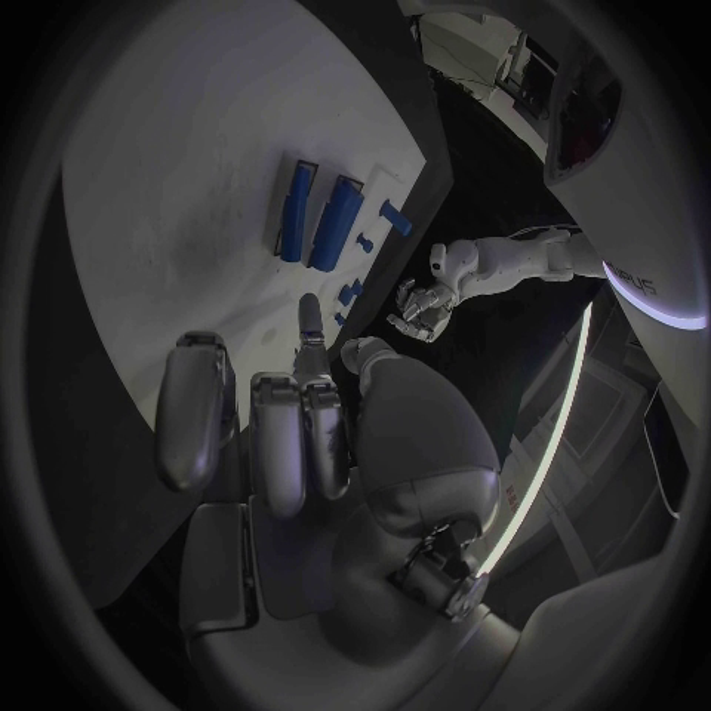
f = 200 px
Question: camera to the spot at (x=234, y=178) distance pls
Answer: Around 8.1 cm

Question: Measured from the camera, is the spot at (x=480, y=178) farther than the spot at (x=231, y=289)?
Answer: Yes

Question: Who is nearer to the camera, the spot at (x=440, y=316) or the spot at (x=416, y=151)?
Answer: The spot at (x=416, y=151)

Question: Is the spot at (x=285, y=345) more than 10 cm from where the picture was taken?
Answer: Yes

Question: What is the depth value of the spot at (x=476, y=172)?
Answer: Around 86.2 cm

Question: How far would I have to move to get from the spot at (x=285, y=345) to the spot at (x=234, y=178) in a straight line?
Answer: Around 20.8 cm

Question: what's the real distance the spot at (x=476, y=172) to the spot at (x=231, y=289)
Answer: Around 139.2 cm

